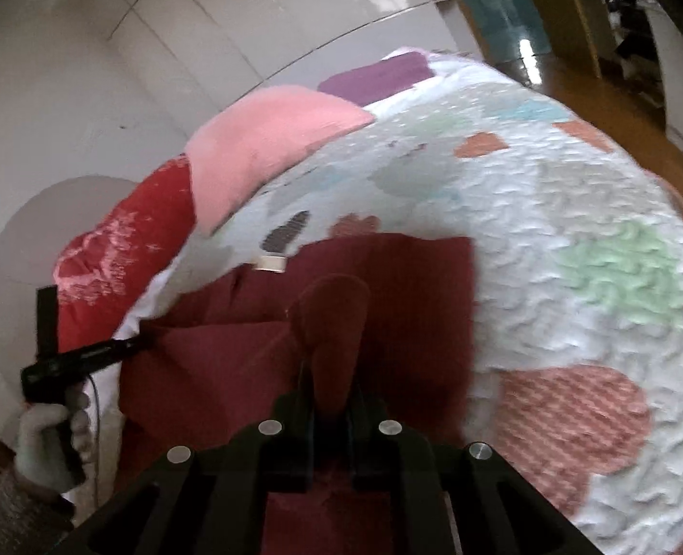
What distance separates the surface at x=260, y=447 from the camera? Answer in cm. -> The depth is 6.6 centimetres.
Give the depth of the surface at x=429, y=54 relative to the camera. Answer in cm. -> 71.5 centimetres or so.
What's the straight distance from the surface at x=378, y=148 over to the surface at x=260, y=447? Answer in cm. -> About 42.8 centimetres apart.
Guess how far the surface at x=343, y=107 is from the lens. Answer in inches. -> The camera is 20.4 inches from the surface at x=343, y=107.
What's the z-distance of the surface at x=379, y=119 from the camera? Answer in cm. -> About 51.2 centimetres.
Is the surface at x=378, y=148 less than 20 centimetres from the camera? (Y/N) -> N
